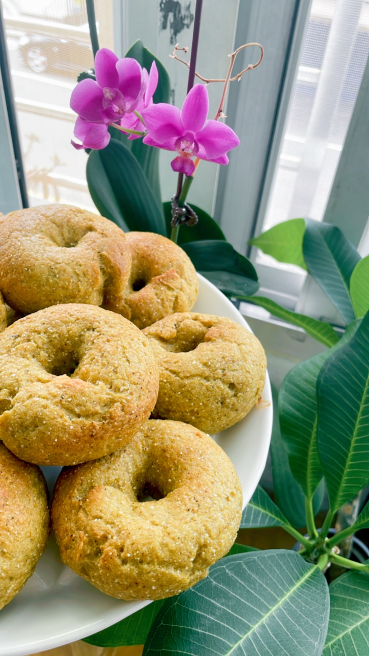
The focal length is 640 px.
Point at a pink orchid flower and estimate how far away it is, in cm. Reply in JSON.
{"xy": [107, 97], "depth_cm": 40.9}
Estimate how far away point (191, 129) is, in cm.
39.8
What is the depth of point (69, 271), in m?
0.383
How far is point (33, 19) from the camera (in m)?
0.573
